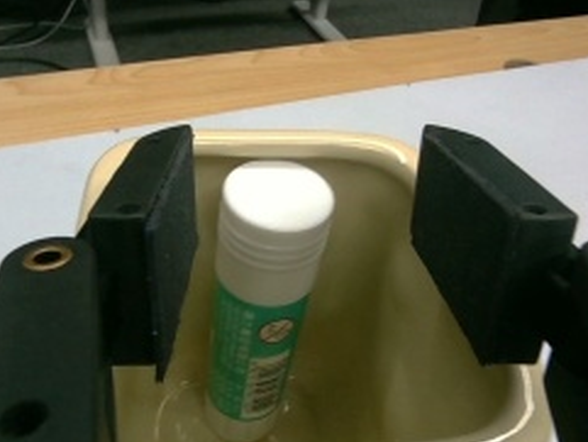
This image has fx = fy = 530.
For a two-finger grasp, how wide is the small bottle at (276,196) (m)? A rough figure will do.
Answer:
0.02 m
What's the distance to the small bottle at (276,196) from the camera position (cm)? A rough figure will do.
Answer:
12 cm
